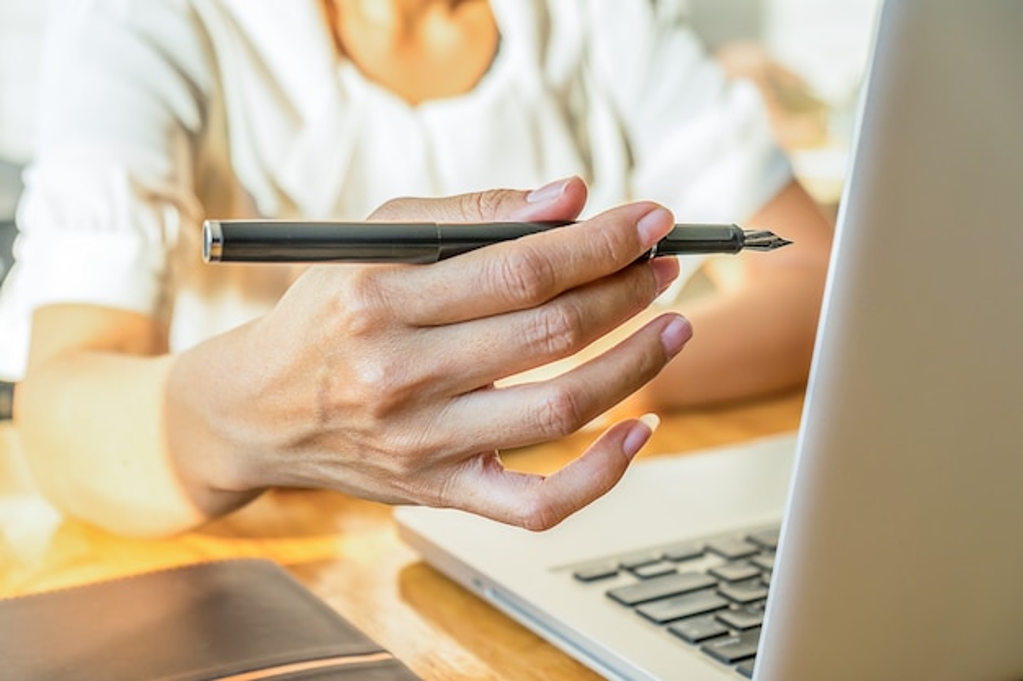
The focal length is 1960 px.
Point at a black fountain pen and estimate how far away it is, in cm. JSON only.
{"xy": [424, 240], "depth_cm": 51.6}
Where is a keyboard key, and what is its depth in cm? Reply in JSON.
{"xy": [662, 587], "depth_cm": 61.3}
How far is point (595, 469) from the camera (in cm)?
54.5
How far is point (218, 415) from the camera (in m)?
0.617
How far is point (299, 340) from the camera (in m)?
0.555
